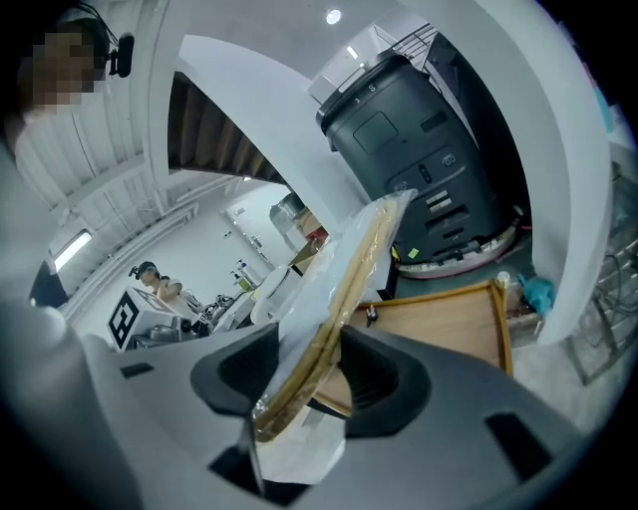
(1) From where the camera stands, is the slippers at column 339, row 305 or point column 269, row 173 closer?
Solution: The slippers at column 339, row 305 is the nearer one.
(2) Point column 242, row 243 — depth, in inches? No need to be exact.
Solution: Point column 242, row 243 sits about 123 in away.
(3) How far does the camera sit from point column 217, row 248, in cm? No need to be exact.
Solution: The camera is 278 cm from point column 217, row 248.
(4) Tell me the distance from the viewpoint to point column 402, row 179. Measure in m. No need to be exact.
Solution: Estimated at 0.54 m.
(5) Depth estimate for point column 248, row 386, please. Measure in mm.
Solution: Roughly 61 mm.
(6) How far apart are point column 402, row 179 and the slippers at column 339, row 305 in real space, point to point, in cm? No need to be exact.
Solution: Somewhere around 67 cm.
